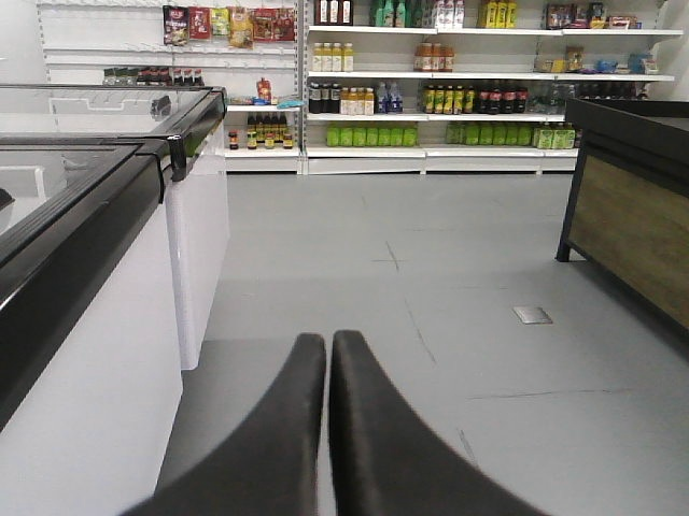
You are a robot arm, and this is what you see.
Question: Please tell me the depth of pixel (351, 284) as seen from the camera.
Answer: The depth is 89.2 in.

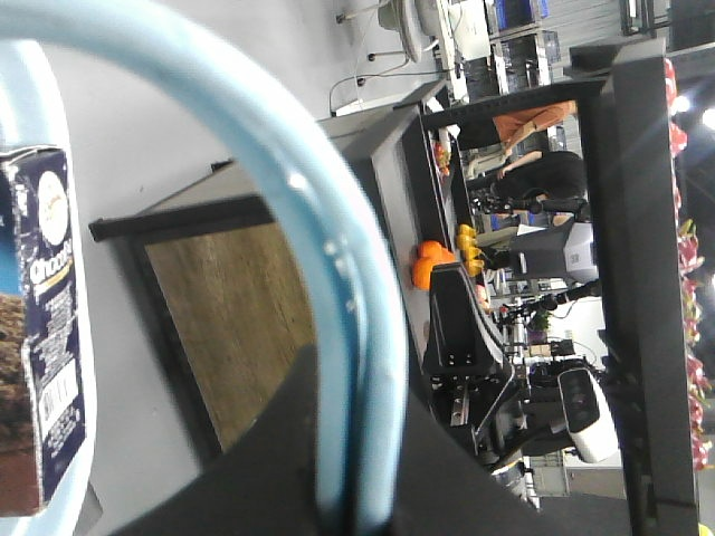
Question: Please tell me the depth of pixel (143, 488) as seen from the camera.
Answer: The depth is 54.3 in.

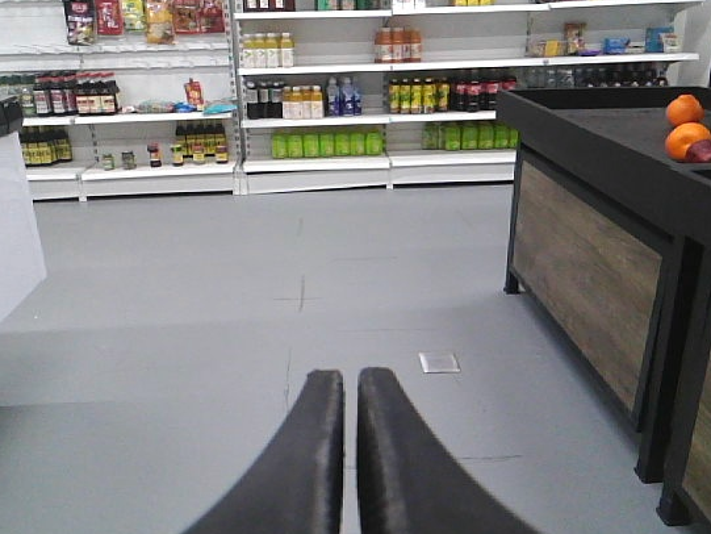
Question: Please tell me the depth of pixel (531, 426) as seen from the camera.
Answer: The depth is 67.1 in.

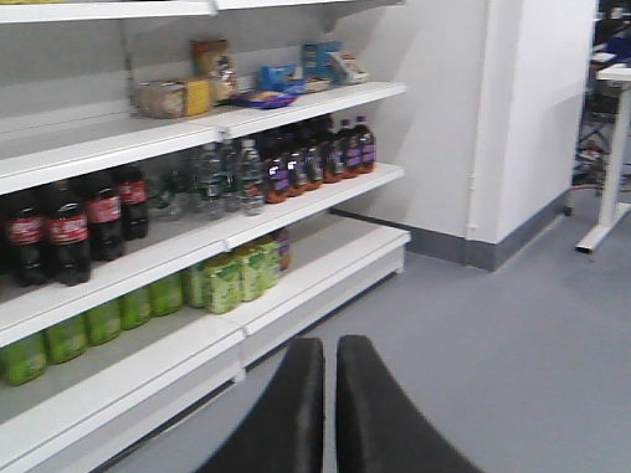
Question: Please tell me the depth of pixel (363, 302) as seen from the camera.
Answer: The depth is 84.0 in.

